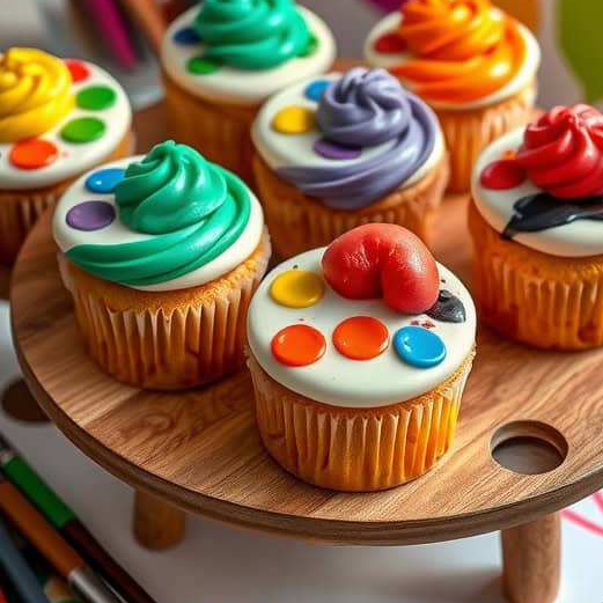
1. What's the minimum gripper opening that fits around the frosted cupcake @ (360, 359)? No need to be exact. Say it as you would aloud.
sixty-eight millimetres
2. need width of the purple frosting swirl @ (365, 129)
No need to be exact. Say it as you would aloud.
forty-seven millimetres
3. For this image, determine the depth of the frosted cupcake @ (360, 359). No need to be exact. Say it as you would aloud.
six hundred thirty-five millimetres
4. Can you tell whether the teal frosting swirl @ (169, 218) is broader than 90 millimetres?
no
